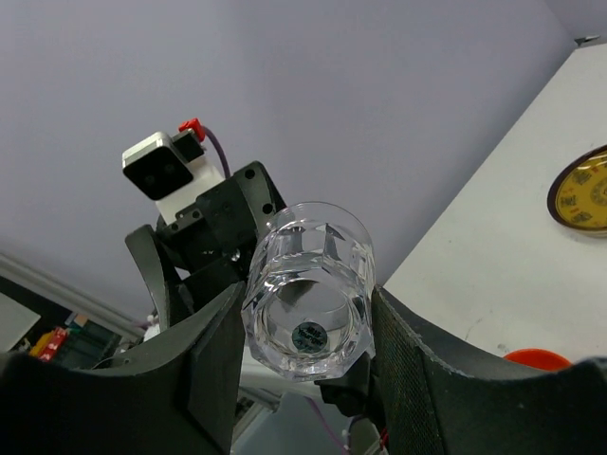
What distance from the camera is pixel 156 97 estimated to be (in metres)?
0.64

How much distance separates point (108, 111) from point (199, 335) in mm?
665

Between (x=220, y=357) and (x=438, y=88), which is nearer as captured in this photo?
(x=220, y=357)

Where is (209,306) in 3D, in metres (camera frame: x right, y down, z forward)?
(-0.030, 0.021, 0.109)

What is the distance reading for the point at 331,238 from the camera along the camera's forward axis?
15.3cm

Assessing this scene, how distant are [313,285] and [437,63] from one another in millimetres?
755

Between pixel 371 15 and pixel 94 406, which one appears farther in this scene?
pixel 371 15

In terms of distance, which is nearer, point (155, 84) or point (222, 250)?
point (222, 250)

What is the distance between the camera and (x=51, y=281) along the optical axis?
642 mm

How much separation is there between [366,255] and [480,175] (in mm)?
701

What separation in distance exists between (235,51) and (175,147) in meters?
0.44

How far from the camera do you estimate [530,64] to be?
0.79 metres

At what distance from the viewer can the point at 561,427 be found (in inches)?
1.40

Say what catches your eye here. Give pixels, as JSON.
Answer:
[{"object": "glass", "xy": [309, 288]}]

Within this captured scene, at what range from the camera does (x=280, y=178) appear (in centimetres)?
73.8

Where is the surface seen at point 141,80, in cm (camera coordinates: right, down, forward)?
(-28.6, -25.9, 62.3)

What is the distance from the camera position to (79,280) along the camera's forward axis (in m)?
0.70

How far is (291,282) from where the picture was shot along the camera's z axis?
12.6cm
